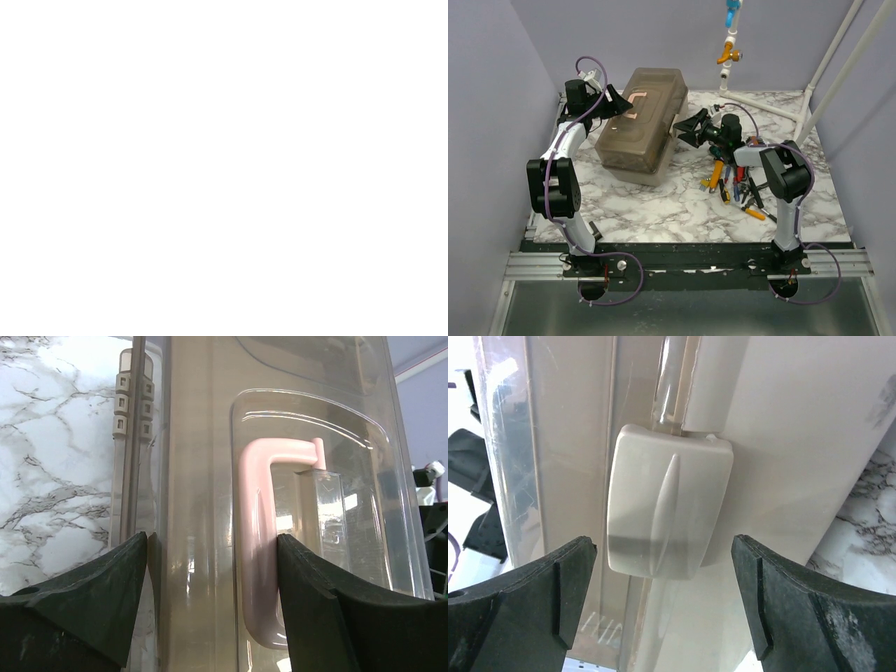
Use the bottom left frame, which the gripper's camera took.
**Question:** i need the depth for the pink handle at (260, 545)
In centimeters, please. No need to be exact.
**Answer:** 14 centimeters

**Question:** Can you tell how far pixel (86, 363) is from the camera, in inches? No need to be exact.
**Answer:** 12 inches

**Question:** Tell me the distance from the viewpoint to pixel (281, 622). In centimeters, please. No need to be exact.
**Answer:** 14 centimeters

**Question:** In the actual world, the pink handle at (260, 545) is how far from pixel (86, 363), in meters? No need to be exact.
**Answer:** 0.32 meters

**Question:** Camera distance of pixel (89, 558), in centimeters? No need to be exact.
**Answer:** 28 centimeters

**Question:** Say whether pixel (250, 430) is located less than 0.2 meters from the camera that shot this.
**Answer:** yes

